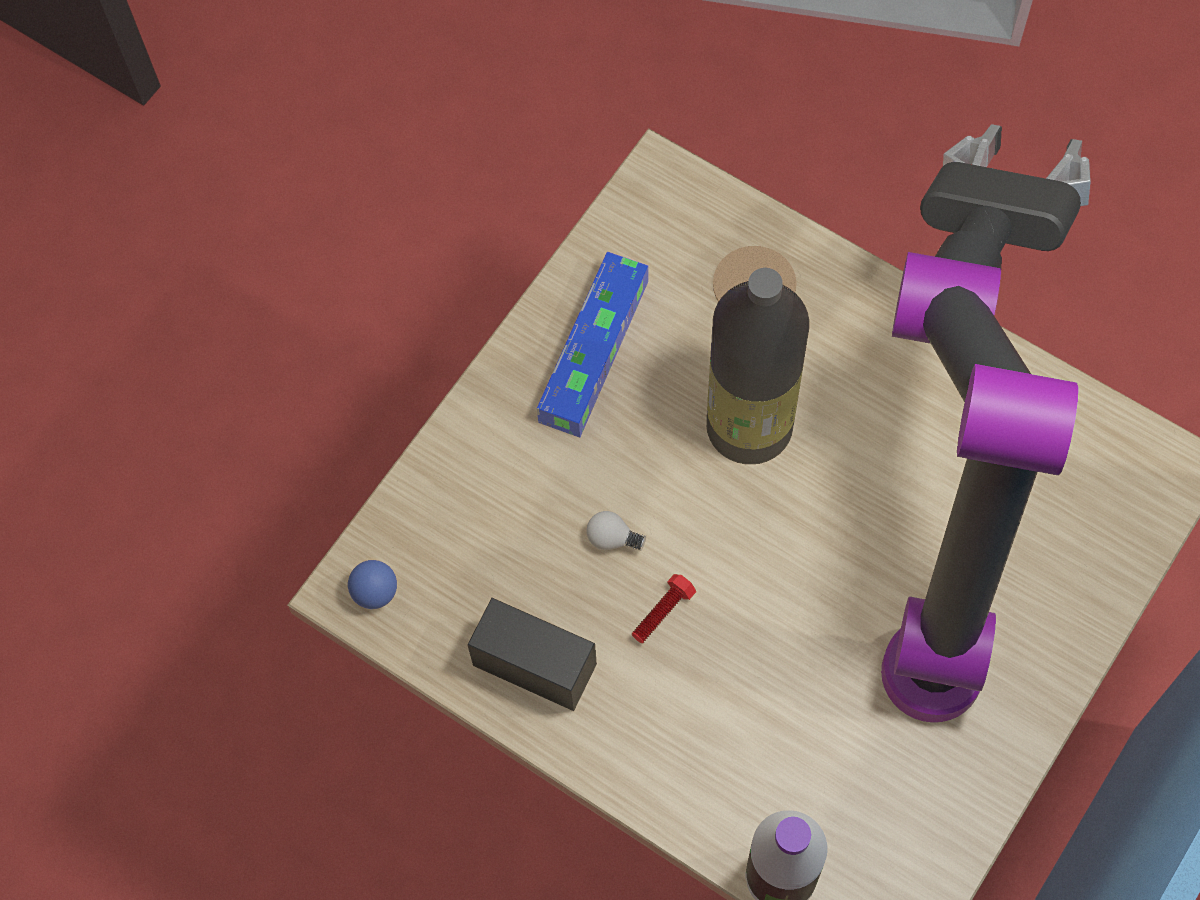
Depth of the box near 593,344 from the viewer? [m] 2.09
In this picture, how far from the camera is the bolt near 664,606? [m] 2.00
The bulb near 612,532 — depth? [m] 2.02
please estimate depth for the block near 532,654
[m] 1.93
How far from the camera would you say the spot at pixel 366,208 is? [m] 3.20
What's the distance from my viewpoint to the spot at pixel 480,334? [m] 3.12
